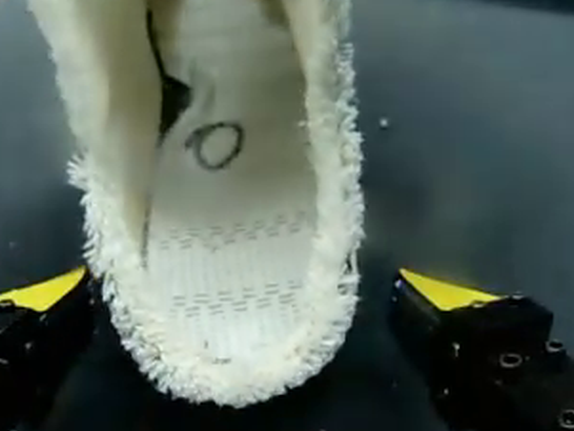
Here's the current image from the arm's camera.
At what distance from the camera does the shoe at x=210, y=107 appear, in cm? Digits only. 16.2
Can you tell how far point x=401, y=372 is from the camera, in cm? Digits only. 12.6
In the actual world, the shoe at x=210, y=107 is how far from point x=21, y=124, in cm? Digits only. 9.9
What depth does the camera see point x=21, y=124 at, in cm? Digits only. 16.6
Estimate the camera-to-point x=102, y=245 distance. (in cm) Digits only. 8.9
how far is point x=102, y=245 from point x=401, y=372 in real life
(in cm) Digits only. 10.1
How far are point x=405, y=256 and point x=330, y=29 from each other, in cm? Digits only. 8.8
